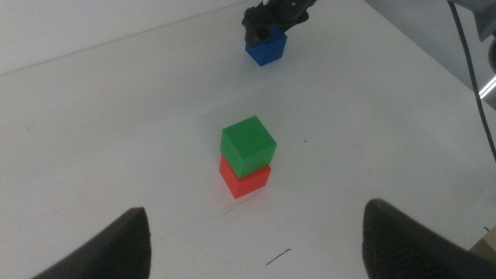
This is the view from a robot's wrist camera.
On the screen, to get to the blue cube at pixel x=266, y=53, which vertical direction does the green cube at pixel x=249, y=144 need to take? Up.
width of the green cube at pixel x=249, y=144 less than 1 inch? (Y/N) N.
